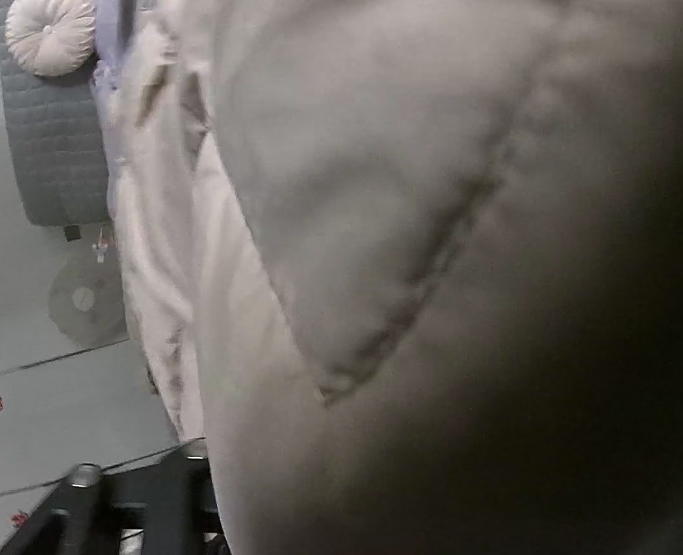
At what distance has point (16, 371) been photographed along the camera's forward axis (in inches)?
67.42

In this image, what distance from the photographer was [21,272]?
5.565 feet

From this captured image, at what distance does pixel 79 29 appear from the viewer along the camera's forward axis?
2.809ft

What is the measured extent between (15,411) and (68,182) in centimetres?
135.9

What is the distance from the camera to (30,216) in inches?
56.83

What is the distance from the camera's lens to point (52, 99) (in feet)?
3.545

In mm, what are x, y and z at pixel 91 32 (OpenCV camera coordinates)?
(-791, -787, 886)

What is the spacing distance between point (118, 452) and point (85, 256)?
3.566 ft

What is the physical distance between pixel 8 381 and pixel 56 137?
1509mm

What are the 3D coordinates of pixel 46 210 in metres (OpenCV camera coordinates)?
(-1.380, -0.314, 1.448)

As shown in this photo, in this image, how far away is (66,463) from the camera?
151.3cm

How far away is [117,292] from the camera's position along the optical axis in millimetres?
1958

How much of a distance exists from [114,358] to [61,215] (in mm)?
941

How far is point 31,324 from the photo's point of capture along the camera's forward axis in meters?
1.872

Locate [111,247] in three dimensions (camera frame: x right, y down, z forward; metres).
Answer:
(-1.046, -0.135, 1.570)

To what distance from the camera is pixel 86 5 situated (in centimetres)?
81.1

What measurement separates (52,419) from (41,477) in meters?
0.353
